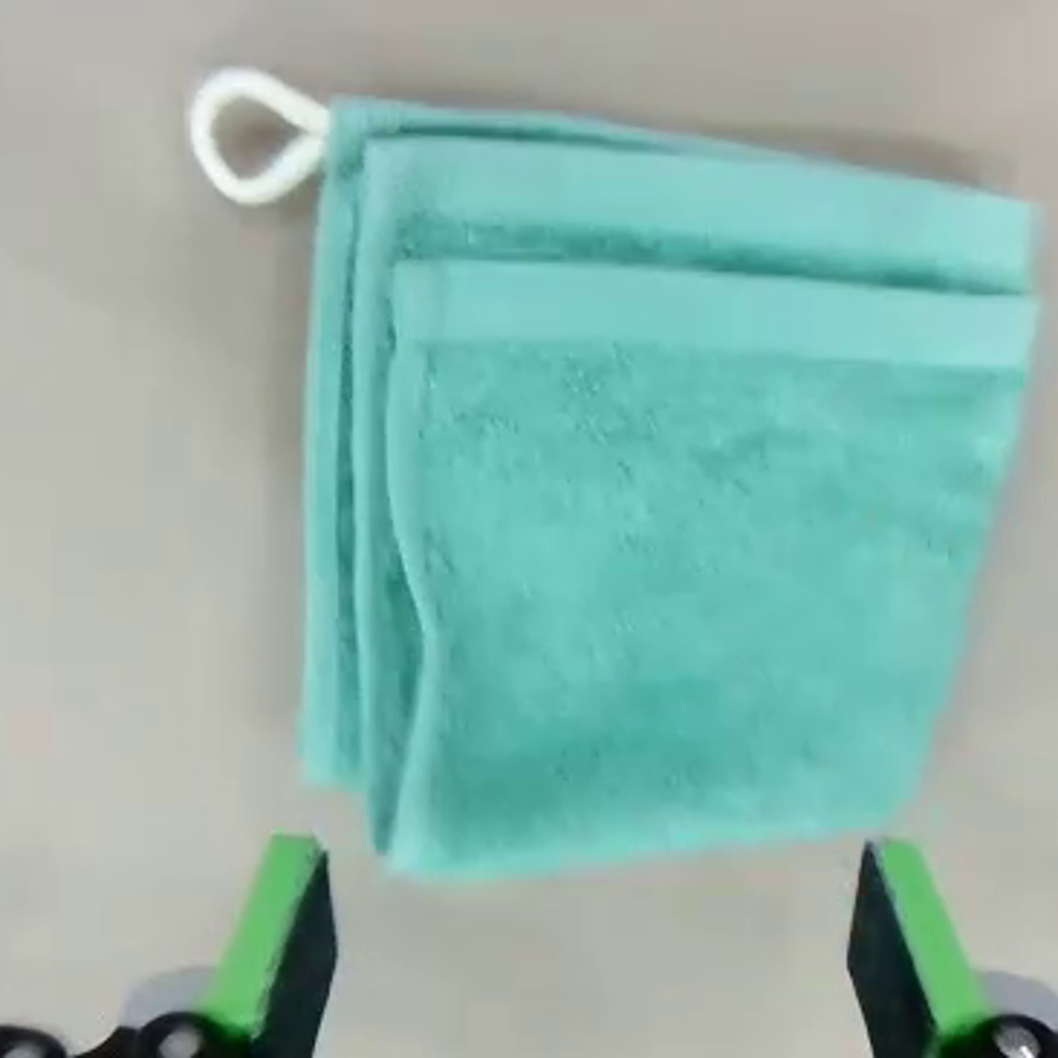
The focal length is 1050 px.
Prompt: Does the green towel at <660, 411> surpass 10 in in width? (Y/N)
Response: N.

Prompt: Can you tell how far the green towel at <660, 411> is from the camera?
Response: 23 cm.

